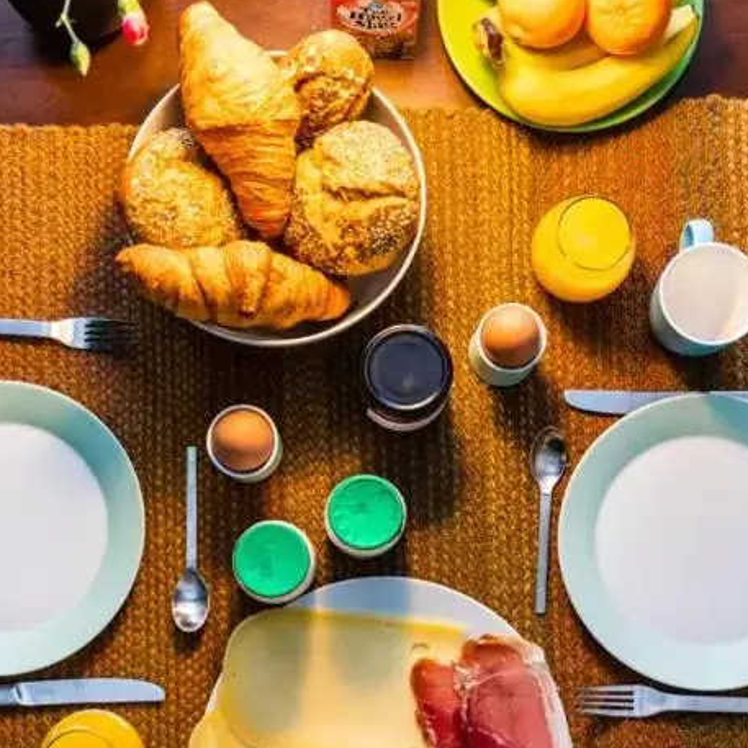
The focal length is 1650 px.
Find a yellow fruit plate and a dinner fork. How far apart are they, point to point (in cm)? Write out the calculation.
Yellow fruit plate: pixel (477, 5), depth ≈ 122.4 cm
Dinner fork: pixel (689, 702), depth ≈ 117.4 cm
Gap across the image ≈ 53.1 cm
Depth gap = 122.4 - 117.4 = 5.0 cm
Distance = √(gap across the image² + depth gap²) = √(53.1² + 5.0²) = 53.3 cm
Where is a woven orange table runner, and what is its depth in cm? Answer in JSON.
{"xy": [452, 477], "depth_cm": 119.4}
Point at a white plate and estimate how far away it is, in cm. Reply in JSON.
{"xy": [388, 604], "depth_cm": 117.3}
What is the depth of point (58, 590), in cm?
118.3
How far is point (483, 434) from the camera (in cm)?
119.6
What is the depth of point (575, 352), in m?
1.202
